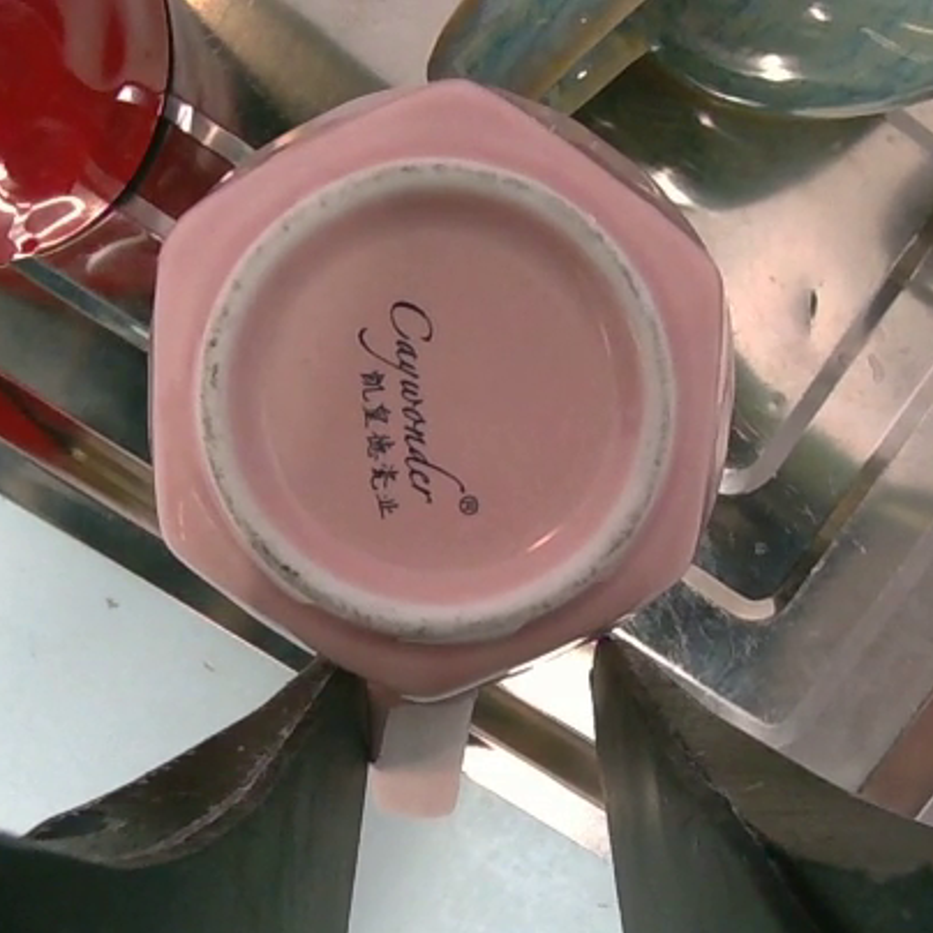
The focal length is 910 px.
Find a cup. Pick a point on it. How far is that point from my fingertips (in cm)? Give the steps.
Where the fingertips would meet: at (481, 658), depth ≈ 14.9 cm
Cup: at (444, 389), depth ≈ 9.2 cm
Ahead = object depth - fingertip depth = 9.2 - 14.9 = -5.7 cm
Right of the fingertips ≈ -0.3 cm
Down from the fingertips ≈ -3.4 cm
Total distance = √(ahead² + right² + down²) = √((-5.7)² + (-0.3)² + (-3.4)²) = 6.6 cm
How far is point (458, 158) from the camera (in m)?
0.087
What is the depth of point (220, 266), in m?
0.089
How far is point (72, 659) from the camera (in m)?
0.210
